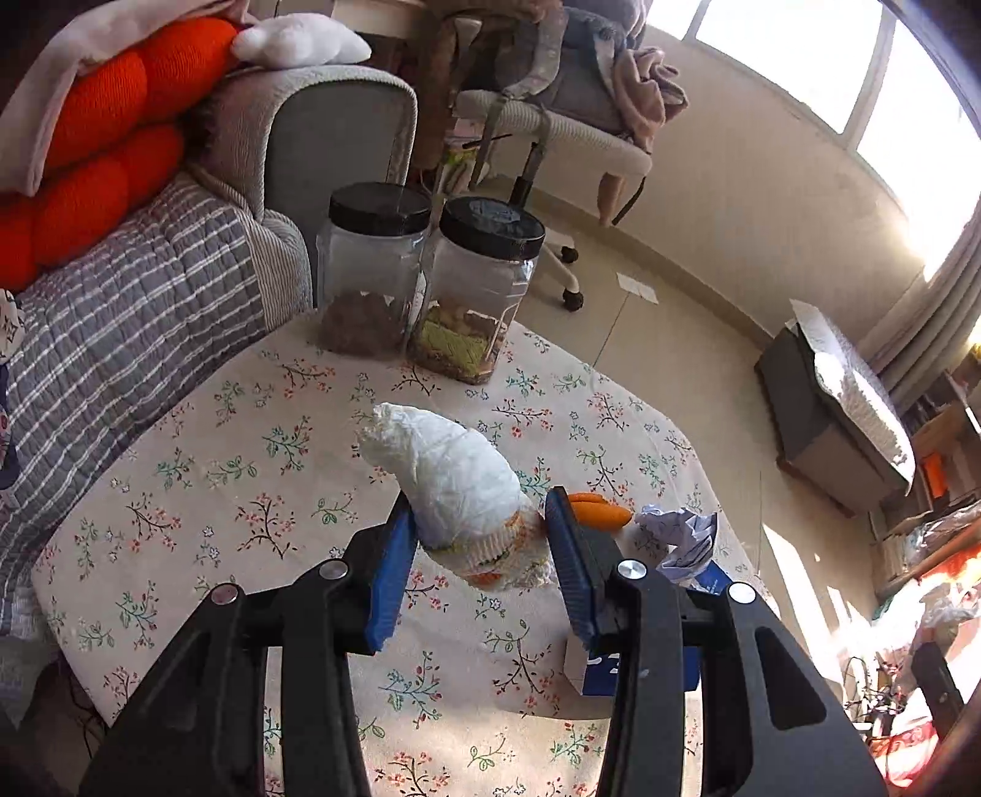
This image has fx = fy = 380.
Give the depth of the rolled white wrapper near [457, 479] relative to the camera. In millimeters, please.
~106 mm
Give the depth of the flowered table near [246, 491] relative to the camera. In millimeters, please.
~250 mm
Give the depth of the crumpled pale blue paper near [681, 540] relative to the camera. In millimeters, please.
~266 mm
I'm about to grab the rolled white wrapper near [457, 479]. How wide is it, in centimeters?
~3.4 cm
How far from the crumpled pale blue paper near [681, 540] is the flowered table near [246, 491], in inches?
~13.9 in
